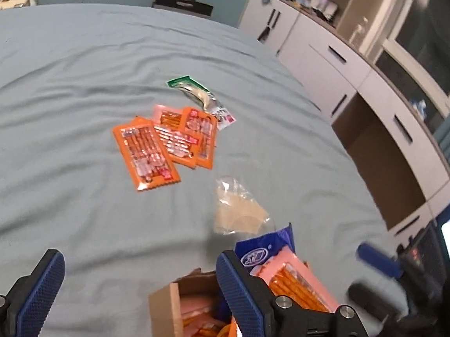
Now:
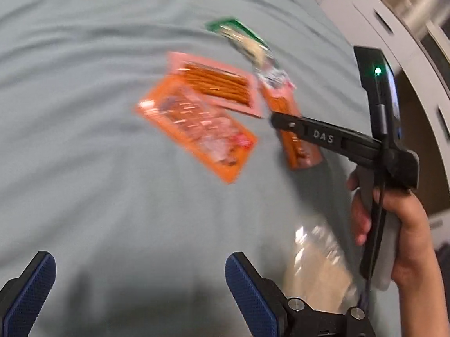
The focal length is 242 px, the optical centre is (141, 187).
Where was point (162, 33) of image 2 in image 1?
[134, 91]
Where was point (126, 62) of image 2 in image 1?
[110, 110]
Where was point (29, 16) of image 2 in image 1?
[43, 76]
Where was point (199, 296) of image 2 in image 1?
[162, 248]
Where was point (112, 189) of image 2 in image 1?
[101, 181]
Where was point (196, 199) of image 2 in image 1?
[156, 188]
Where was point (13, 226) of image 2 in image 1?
[36, 201]
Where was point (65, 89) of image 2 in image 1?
[71, 125]
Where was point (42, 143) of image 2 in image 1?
[57, 155]
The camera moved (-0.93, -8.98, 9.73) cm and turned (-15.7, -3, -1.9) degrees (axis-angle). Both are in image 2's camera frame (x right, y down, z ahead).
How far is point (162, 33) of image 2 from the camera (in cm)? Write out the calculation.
Match in image 1: (134, 91)
Lens distortion: too large to triangulate
Depth by eye: about 25.0 cm
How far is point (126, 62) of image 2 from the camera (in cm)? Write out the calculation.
Match in image 1: (110, 110)
Lens distortion: too large to triangulate
Depth by eye: about 22.6 cm
